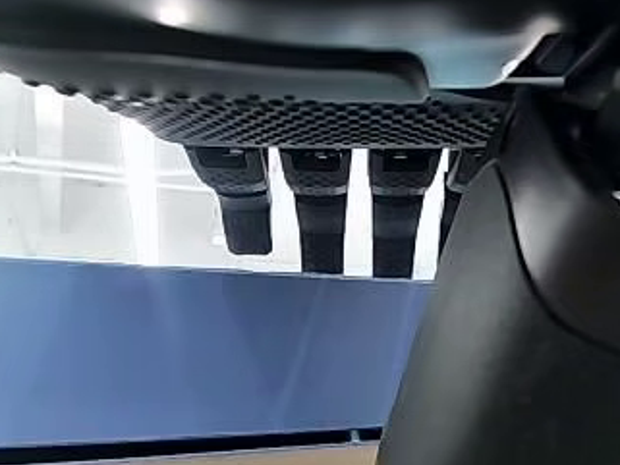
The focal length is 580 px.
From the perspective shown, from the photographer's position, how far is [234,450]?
0.128 meters

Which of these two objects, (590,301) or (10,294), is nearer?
(590,301)

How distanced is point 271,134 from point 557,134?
1.89 inches

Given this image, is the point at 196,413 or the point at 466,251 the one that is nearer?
the point at 466,251

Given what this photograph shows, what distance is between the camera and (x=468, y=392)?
66 millimetres

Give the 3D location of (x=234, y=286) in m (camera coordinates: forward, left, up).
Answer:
(0.128, 0.016, -0.012)

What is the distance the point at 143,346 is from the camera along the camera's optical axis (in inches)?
4.92

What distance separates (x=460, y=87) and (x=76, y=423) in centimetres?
10.2

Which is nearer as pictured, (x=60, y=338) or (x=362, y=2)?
(x=362, y=2)

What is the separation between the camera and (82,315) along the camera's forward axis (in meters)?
0.122

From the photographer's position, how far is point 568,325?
0.193 ft

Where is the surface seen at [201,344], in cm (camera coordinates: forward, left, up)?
(12.6, 2.2, -2.4)

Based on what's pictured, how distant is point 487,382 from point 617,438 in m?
0.015

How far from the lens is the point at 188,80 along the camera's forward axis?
70 mm

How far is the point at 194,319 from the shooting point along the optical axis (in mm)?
126

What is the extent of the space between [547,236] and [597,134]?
0.46 inches

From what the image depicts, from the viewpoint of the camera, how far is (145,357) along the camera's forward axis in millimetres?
125

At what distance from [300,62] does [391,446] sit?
5.3cm

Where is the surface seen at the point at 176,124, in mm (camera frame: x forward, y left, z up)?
(91, 20, 16)

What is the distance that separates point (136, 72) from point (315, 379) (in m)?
0.080

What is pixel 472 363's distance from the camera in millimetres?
66
